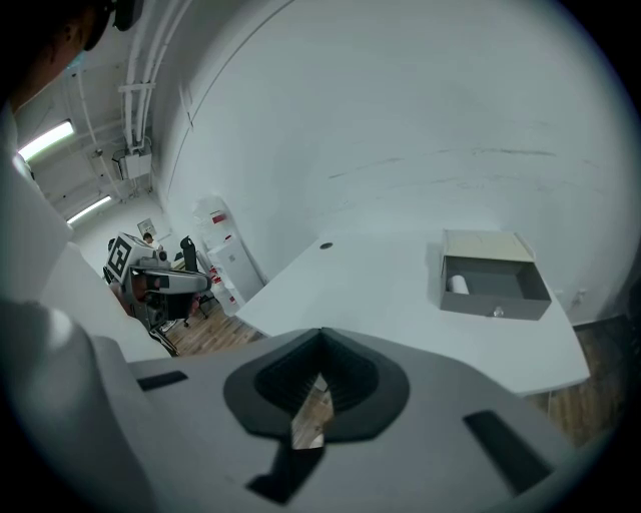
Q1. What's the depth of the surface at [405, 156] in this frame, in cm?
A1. ~47.0 cm

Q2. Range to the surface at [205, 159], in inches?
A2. ~39.7 in

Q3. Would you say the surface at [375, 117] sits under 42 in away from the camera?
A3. yes

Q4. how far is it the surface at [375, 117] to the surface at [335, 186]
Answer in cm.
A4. ~33.7 cm

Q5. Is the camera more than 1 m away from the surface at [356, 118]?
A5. no

